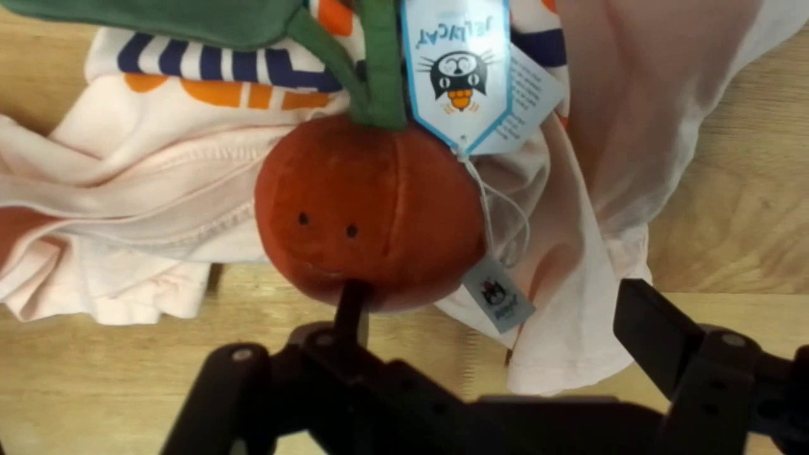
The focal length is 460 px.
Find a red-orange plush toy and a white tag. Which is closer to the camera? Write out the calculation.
Red-orange plush toy: pixel (369, 212), depth ≈ 14.4 cm
White tag: pixel (495, 292), depth ≈ 17.5 cm
Compare the depths: 14.4 < 17.5
Closer to the camera: red-orange plush toy
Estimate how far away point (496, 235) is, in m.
0.188
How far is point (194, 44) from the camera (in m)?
0.151
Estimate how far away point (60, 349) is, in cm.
25.1
